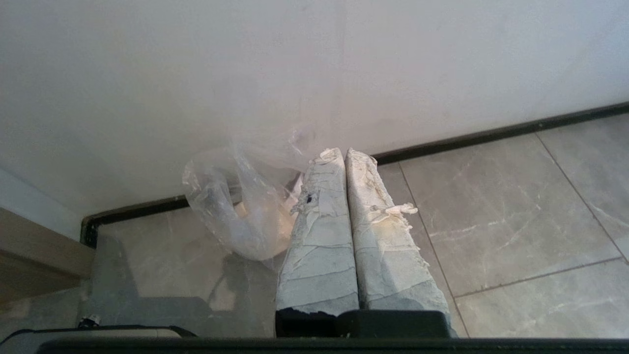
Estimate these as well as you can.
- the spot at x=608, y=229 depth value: 744 millimeters
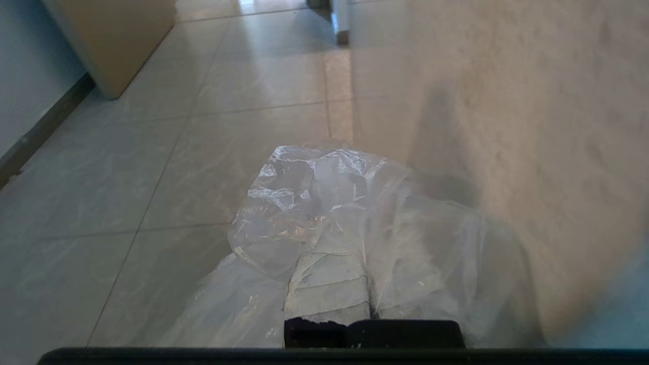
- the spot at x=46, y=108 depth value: 1426 millimeters
